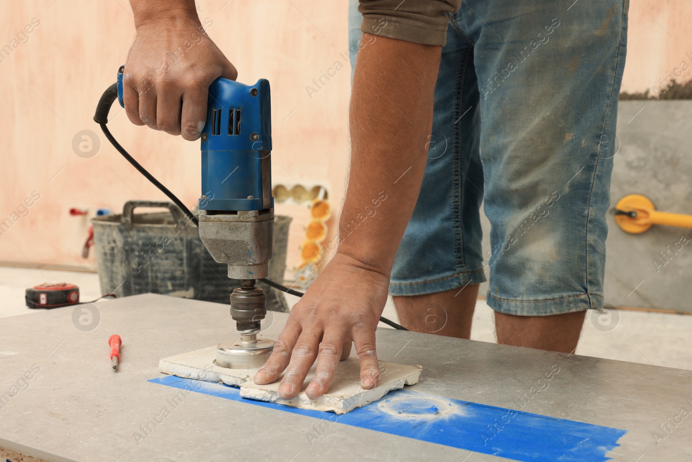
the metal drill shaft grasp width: 1.5 inches.
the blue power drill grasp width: 3.6 inches.
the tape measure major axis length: 3.8 inches.
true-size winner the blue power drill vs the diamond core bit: The blue power drill.
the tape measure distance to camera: 60.1 inches.
